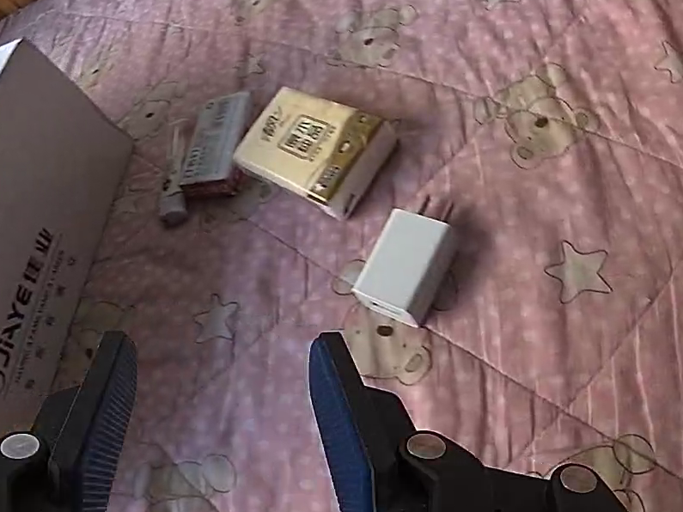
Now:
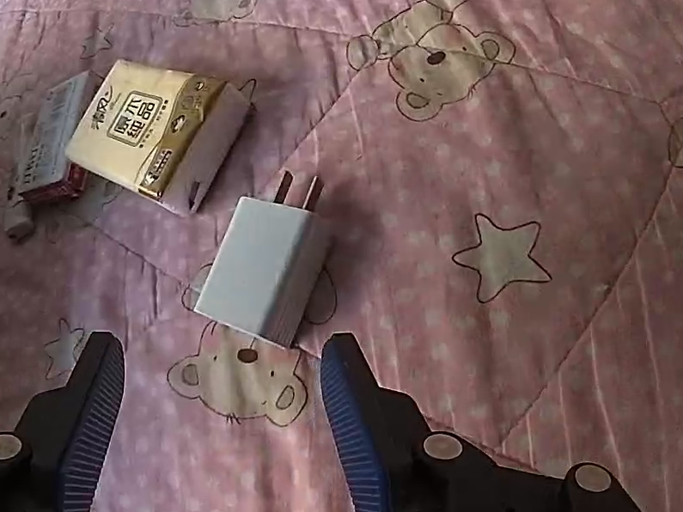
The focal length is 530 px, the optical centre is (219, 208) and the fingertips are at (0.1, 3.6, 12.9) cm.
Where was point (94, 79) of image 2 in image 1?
[254, 98]
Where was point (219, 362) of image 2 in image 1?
[361, 334]
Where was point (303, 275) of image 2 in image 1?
[437, 273]
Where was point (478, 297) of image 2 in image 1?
[560, 299]
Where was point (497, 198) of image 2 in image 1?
[578, 231]
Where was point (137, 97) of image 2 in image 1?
[307, 120]
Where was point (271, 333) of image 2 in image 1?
[413, 313]
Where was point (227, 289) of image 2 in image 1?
[380, 277]
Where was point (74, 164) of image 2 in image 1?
[238, 167]
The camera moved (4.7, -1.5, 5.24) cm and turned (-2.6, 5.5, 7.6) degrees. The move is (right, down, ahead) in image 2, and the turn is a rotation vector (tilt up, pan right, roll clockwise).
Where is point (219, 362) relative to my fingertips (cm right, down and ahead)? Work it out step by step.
Same point in image 1: (361, 334)
Lens distortion: too large to triangulate
Depth ≈ 17.8 cm
Right of the camera = (x − centre x) × depth / focal length = (219 − 219) × 17.8 / 530 = 0.0 cm
Down from the camera = (y − centre y) × depth / focal length = (362 − 208) × 17.8 / 530 = 5.2 cm
Offset = (right, down, depth) − fingertips = (0.0, 5.2, 17.8) − (0.1, 3.6, 12.9) = (-0.1, 1.6, 4.9) cm
Between the fingers? no
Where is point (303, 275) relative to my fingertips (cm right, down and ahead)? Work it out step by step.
Same point in image 1: (437, 273)
Lens distortion: too large to triangulate
Depth ≈ 16.1 cm
Right of the camera = (x − centre x) × depth / focal length = (303 − 219) × 16.1 / 530 = 2.6 cm
Down from the camera = (y − centre y) × depth / focal length = (275 − 208) × 16.1 / 530 = 2.0 cm
Offset = (right, down, depth) − fingertips = (2.6, 2.0, 16.1) − (0.1, 3.6, 12.9) = (2.5, -1.6, 3.2) cm
Between the fingers? no
